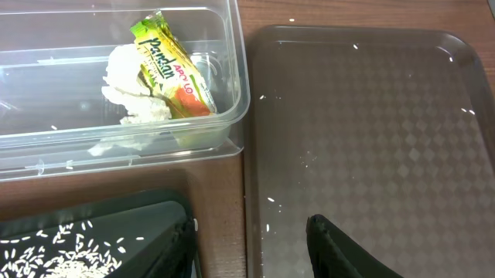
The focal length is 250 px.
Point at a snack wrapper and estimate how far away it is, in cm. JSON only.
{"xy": [175, 82], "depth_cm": 26.0}
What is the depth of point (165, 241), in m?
0.07
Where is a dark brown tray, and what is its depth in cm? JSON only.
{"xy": [372, 118], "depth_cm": 29.1}
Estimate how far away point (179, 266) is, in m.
0.08
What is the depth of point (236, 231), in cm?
24.5
